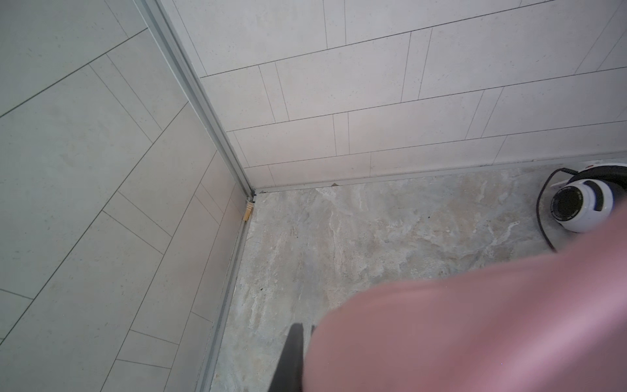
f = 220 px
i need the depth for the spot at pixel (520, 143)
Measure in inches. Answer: Somewhere near 22.4 inches.
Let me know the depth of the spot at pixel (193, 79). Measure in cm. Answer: I'd say 48.9 centimetres.
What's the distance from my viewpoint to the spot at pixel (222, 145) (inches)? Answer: It's roughly 23.9 inches from the lens.
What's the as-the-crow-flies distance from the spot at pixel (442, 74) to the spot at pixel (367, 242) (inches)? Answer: My estimate is 14.8 inches.
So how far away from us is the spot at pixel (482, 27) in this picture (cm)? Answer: I'd estimate 40.5 centimetres.
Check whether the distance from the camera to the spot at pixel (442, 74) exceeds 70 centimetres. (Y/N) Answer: N
